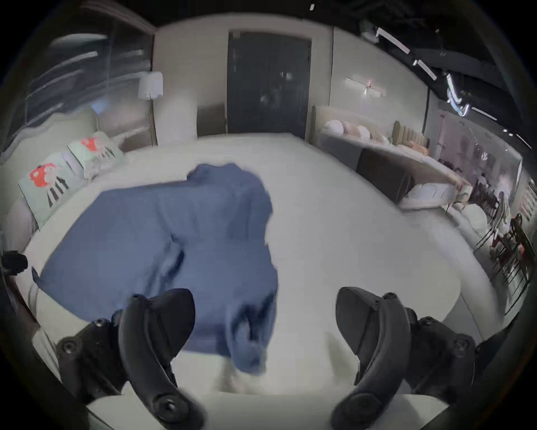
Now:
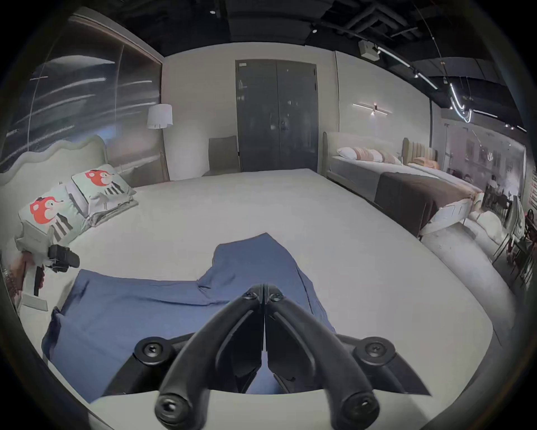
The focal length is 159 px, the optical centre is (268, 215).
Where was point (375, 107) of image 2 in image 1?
[369, 86]
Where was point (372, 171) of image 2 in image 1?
[357, 145]
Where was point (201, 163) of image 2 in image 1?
[189, 133]
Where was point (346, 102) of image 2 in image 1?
[339, 78]
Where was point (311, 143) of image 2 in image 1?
[299, 115]
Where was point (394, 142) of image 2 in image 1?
[385, 124]
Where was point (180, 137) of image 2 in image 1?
[170, 107]
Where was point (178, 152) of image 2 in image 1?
[167, 121]
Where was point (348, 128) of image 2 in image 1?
[338, 104]
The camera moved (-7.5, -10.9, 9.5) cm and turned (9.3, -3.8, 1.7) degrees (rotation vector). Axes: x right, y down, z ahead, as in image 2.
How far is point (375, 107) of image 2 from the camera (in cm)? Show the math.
In image 1: (369, 86)
Lens distortion: too large to triangulate
Estimated depth ≈ 235.7 cm
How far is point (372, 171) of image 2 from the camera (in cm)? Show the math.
In image 1: (357, 145)
Lens distortion: too large to triangulate
Estimated depth ≈ 155.2 cm
